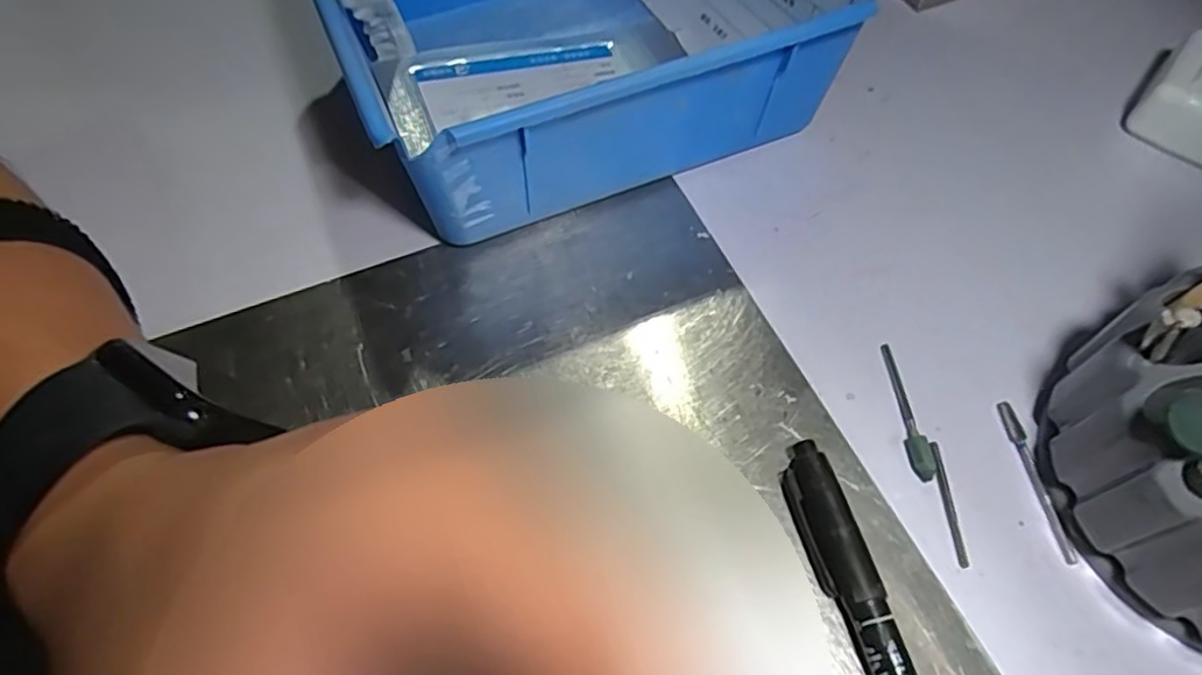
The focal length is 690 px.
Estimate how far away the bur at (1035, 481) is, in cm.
20.8
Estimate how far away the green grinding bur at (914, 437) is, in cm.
21.8
